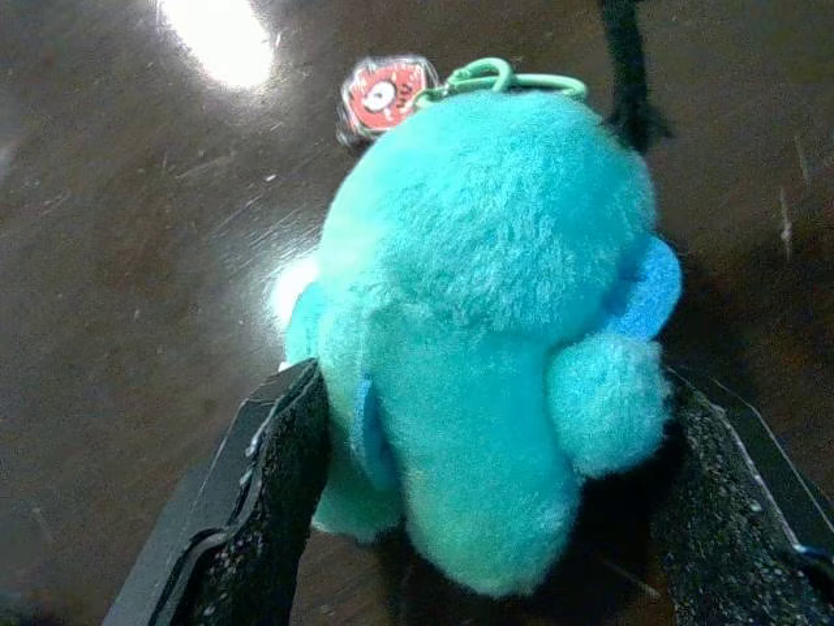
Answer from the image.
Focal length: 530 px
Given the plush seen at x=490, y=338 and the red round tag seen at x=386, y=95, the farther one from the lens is the red round tag.
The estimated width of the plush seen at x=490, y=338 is 60 millimeters.
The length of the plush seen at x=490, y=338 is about 84 millimeters.
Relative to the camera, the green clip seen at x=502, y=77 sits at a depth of 139 millimeters.
